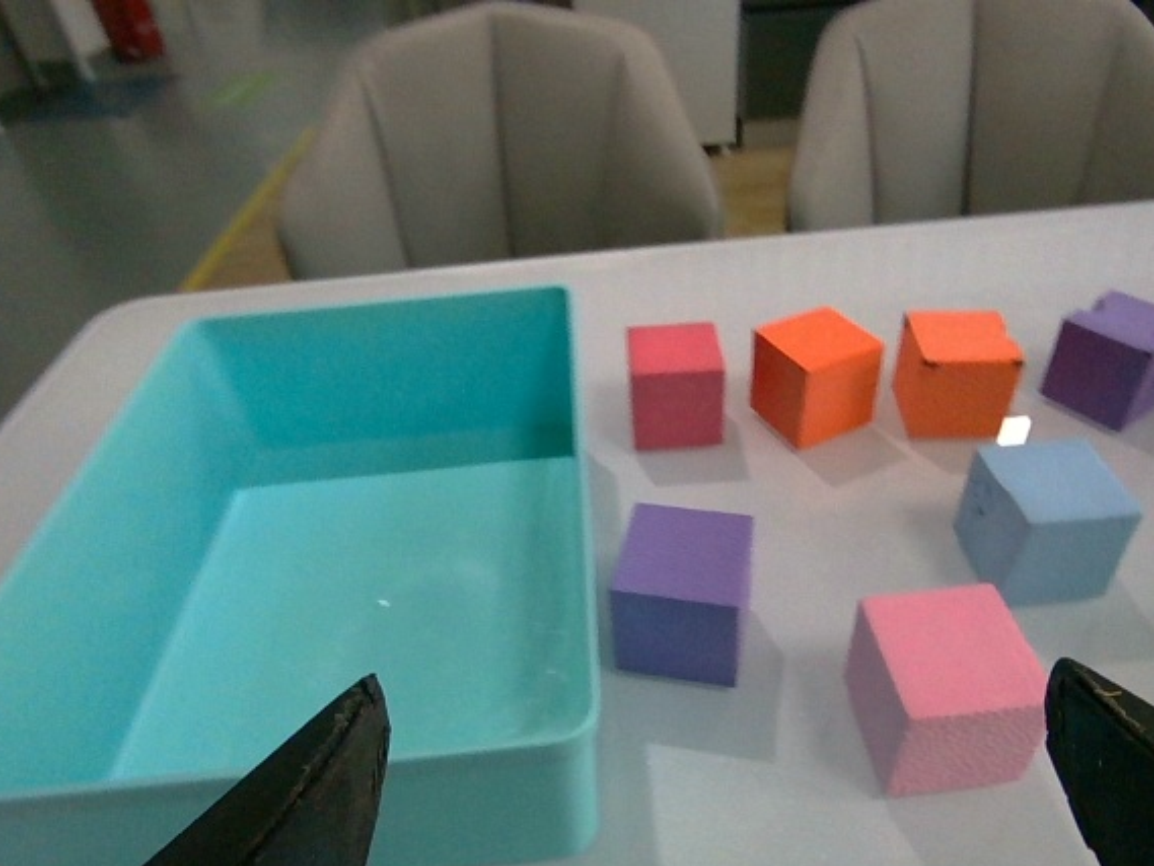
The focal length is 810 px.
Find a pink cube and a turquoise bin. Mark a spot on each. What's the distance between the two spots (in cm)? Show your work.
Pink cube: pixel (942, 668), depth ≈ 30.7 cm
Turquoise bin: pixel (333, 495), depth ≈ 50.6 cm
Gap across the image ≈ 30.9 cm
Depth gap = 50.6 - 30.7 = 19.9 cm
Total distance = √(gap across the image² + depth gap²) = √(30.9² + 19.9²) = 36.8 cm
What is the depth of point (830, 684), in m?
0.380
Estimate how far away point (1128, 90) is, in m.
0.841
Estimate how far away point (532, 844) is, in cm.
30.6
